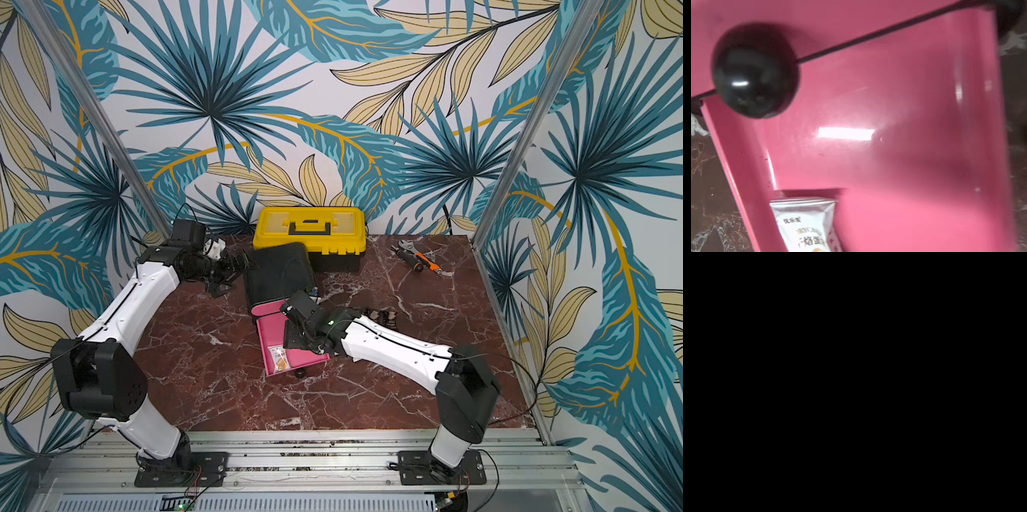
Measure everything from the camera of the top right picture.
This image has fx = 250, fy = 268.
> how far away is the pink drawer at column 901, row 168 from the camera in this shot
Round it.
roughly 17 cm
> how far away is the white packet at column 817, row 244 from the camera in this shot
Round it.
roughly 19 cm
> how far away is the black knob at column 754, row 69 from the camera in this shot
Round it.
roughly 8 cm
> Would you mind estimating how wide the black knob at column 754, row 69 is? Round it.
roughly 3 cm
